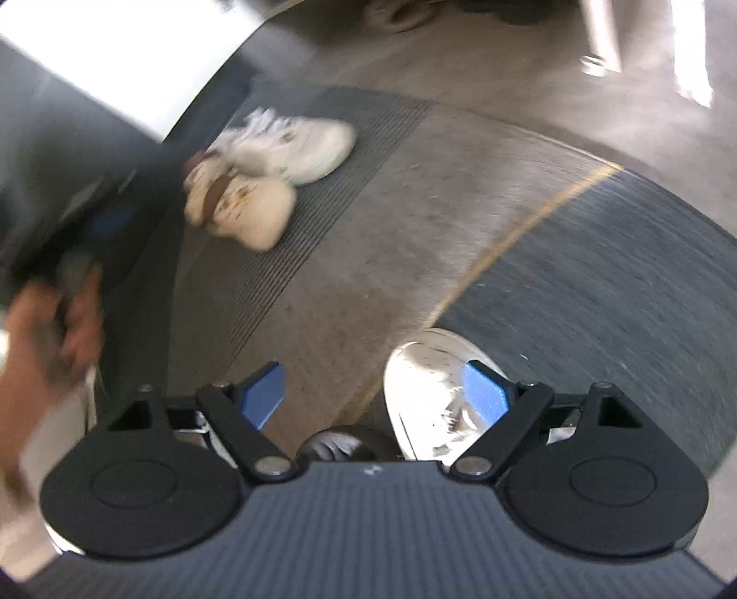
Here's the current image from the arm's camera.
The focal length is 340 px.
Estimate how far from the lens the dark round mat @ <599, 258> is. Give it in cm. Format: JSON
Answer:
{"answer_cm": 23.8}
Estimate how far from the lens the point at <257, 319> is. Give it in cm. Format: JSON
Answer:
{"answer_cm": 45.4}
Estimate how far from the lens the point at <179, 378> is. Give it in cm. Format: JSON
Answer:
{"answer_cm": 54.3}
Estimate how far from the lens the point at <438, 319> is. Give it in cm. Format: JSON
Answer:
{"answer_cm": 30.8}
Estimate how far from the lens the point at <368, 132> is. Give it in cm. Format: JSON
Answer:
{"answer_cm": 46.0}
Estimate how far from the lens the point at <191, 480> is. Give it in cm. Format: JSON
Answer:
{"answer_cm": 4.9}
